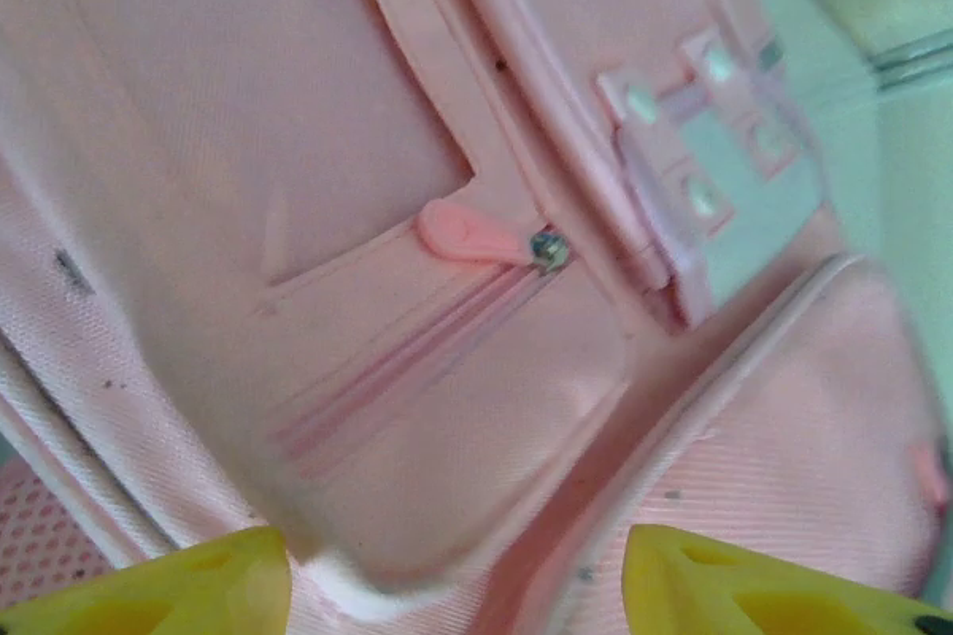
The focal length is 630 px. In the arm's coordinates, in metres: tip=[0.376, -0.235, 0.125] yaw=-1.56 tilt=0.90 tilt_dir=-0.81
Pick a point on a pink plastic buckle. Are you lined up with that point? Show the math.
Pink plastic buckle: at (767, 140)
Where the gripper would land if lowered straight down: (375, 536)
Gap right in the image ≈ 0.164 m
Gap up in the image ≈ 0.114 m
Image right, in the arm's axes = (cos(yaw), sin(yaw)) = (cos(-1.56), sin(-1.56)) = (0.011, -1.000)
Image up, in the arm's axes = (-sin(yaw), cos(yaw)) = (1.000, 0.011)
Move = gap right × image right + gap up × image up = 0.164 × (0.011, -1.000) + 0.114 × (1.000, 0.011) = (0.116, -0.163) m
Target = tip + move = (0.376, -0.235) + (0.116, -0.163) = (0.492, -0.398) m
Length of the move = √(0.116² + (-0.163)²) = 0.200 m
Lined up (within 0.02 m)? 0.200 ≥ 0.02, so no
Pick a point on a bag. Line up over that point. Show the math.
Bag: at (375, 243)
Where the gripper would land if lowered straight down: (375, 536)
Gap right in the image ≈ 0.011 m
Gap up in the image ≈ 0.057 m
Image right, in the arm's axes = (cos(yaw), sin(yaw)) = (cos(-1.56), sin(-1.56)) = (0.011, -1.000)
Image up, in the arm's axes = (-sin(yaw), cos(yaw)) = (1.000, 0.011)
Move = gap right × image right + gap up × image up = 0.011 × (0.011, -1.000) + 0.057 × (1.000, 0.011) = (0.057, -0.010) m
Target = tip + move = (0.376, -0.235) + (0.057, -0.010) = (0.433, -0.245) m
Length of the move = √(0.057² + (-0.010)²) = 0.058 m
Lined up already (within 0.02 m)? 0.058 ≥ 0.02, so no
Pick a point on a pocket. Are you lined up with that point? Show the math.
Pocket: at (785, 457)
Where the gripper would land if lowered straight down: (375, 536)
Gap right in the image ≈ 0.120 m
Gap up in the image ≈ 0.007 m
Image right, in the arm's axes = (cos(yaw), sin(yaw)) = (cos(-1.56), sin(-1.56)) = (0.011, -1.000)
Image up, in the arm's axes = (-sin(yaw), cos(yaw)) = (1.000, 0.011)
Move = gap right × image right + gap up × image up = 0.120 × (0.011, -1.000) + 0.007 × (1.000, 0.011) = (0.008, -0.120) m
Target = tip + move = (0.376, -0.235) + (0.008, -0.120) = (0.384, -0.355) m
Length of the move = √(0.008² + (-0.120)²) = 0.120 m
Lined up (within 0.02 m)? 0.120 ≥ 0.02, so no
